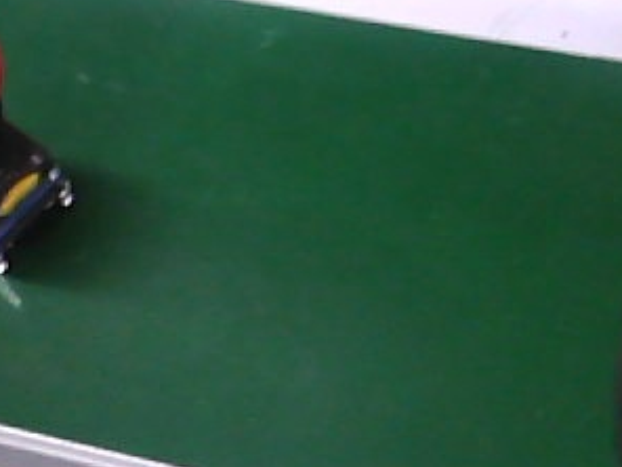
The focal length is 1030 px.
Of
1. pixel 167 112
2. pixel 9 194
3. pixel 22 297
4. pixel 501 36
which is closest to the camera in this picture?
pixel 9 194

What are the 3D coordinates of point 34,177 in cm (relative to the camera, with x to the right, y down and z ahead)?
(-7.2, -1.4, 26.9)

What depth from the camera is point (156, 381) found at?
0.278m

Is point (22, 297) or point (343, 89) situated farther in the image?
point (343, 89)

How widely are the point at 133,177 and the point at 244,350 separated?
0.203 feet

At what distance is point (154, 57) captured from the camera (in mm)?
319

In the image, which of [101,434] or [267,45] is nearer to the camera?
[101,434]

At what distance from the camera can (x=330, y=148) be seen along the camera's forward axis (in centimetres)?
30.6

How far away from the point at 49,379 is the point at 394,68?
0.445 feet

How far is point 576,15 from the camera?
0.408 metres

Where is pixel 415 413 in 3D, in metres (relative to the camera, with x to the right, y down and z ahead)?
(0.026, 0.045, 0.274)

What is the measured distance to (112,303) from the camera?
11.29 inches

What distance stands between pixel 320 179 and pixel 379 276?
3.4cm

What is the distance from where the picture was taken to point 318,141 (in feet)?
1.006

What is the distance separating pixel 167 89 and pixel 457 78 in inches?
3.51

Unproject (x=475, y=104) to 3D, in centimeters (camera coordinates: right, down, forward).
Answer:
(5.0, -3.9, 31.1)

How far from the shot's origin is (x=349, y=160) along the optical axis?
30.4cm

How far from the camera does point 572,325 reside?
0.283 meters

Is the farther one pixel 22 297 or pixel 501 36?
pixel 501 36

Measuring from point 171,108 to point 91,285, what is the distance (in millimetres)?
60

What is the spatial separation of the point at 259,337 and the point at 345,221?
4.1 cm

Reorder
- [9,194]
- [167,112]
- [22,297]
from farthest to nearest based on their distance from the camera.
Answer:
[167,112] → [22,297] → [9,194]

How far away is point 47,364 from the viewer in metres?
0.280
